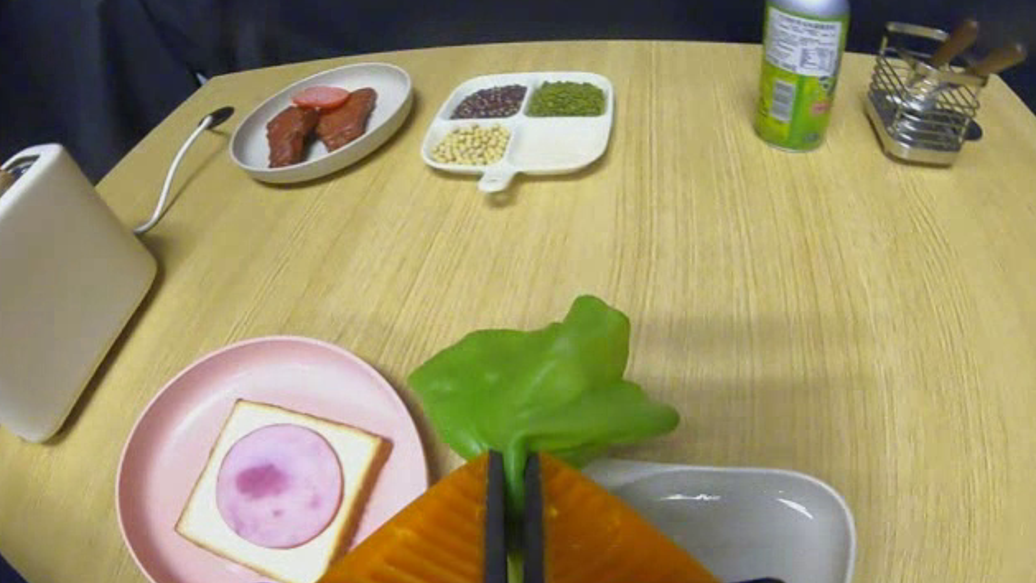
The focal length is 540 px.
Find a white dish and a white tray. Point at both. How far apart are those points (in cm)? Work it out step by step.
White dish: pixel (381, 76), depth: about 56.9 cm
White tray: pixel (557, 142), depth: about 42.1 cm
Gap in the image plane: about 22.2 cm
Depth gap = 56.9 - 42.1 = 14.8 cm
Distance = sqrt(gap in the image plane^2 + depth gap^2) = sqrt(22.2^2 + 14.8^2) = 26.7 cm
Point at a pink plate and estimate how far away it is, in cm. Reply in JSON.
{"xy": [294, 373], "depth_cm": 28.9}
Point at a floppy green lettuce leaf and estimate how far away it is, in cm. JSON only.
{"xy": [521, 389], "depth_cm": 15.8}
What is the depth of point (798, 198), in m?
0.34
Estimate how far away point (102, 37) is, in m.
0.77
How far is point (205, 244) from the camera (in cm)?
42.8
